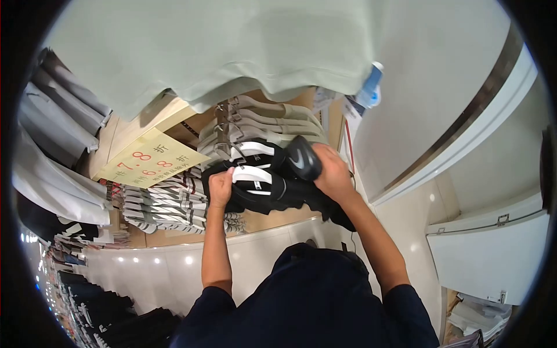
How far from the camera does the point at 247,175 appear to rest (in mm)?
420

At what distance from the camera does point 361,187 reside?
1516 mm

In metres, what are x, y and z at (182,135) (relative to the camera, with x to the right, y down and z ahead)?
(-0.458, -0.154, 0.697)

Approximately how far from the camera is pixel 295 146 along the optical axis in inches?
15.21

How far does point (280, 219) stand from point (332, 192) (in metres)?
1.193

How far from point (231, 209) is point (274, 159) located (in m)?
0.376

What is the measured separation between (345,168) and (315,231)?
1225 mm

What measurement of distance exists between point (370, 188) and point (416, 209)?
21.52 inches

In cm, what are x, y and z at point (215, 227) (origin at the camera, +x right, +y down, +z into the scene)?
(-19.1, 16.2, 45.3)

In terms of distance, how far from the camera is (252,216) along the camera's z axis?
59.67 inches

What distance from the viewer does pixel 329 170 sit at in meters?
0.382

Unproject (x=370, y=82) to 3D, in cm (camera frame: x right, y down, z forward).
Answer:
(9.7, -9.7, 16.3)

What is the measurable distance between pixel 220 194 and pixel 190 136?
43.1 cm

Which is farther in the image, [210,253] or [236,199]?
[236,199]

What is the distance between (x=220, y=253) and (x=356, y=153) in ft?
4.678

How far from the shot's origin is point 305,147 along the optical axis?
381 mm

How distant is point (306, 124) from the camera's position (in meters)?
0.553

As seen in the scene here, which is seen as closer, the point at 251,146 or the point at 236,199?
the point at 251,146

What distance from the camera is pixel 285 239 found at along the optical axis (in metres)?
1.538

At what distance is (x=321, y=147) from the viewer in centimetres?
41.8
